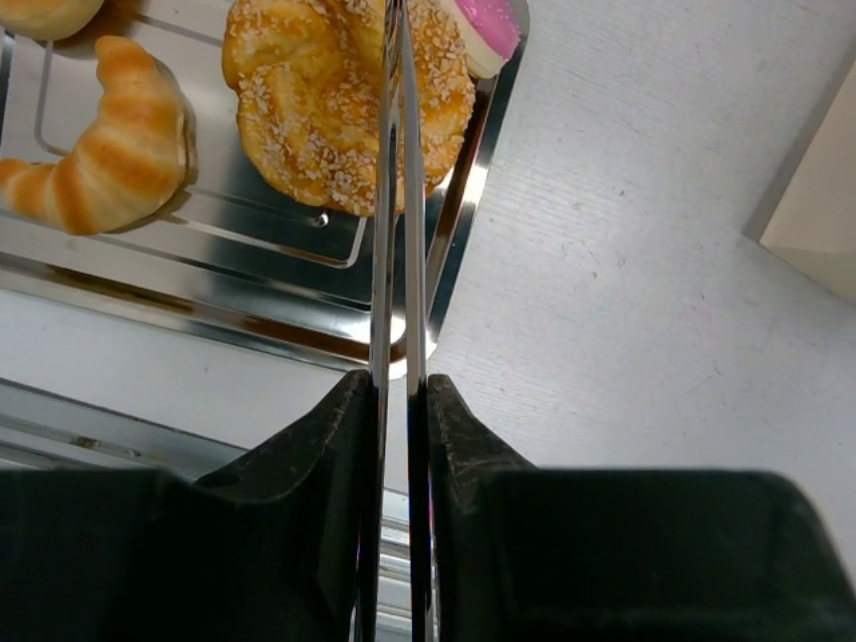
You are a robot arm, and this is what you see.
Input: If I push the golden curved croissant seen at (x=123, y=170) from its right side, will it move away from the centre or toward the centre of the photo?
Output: Away from the centre.
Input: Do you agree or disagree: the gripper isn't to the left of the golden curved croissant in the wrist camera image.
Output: Agree.
